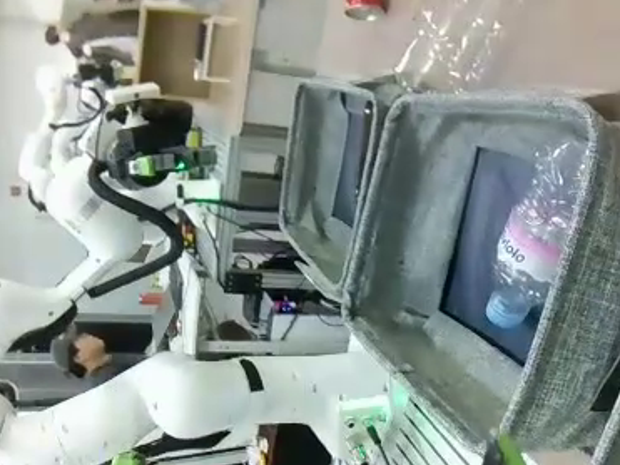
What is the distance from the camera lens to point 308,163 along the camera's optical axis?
2.957 feet

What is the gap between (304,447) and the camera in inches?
82.79

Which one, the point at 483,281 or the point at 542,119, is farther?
the point at 483,281

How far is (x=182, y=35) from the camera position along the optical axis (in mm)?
2478

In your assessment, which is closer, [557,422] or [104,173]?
[557,422]

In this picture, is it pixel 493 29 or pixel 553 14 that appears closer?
pixel 553 14

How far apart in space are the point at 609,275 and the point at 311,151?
2.038 feet

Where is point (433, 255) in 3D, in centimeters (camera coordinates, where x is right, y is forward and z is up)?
(12.3, 59.3, -2.1)

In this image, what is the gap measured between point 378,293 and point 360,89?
222 mm

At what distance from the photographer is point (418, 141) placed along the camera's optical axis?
580 mm

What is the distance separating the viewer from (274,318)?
251.9 centimetres

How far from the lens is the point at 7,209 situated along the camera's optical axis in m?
4.853

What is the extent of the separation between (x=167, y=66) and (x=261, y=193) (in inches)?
27.63

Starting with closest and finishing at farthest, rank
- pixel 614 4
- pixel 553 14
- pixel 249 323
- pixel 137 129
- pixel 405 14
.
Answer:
pixel 614 4
pixel 553 14
pixel 405 14
pixel 137 129
pixel 249 323

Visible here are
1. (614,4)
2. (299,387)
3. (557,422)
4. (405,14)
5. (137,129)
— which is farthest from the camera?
(299,387)

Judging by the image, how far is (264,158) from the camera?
2512 millimetres

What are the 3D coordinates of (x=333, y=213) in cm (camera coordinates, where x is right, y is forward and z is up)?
(3.4, 89.1, 2.9)

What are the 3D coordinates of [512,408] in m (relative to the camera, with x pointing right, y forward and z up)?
(0.118, 0.326, -0.100)

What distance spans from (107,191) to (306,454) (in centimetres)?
152.8

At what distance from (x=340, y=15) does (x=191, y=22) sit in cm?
173.3

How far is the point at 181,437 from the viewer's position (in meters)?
0.888

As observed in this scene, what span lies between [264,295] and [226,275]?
0.639 feet

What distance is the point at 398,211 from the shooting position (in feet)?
1.944
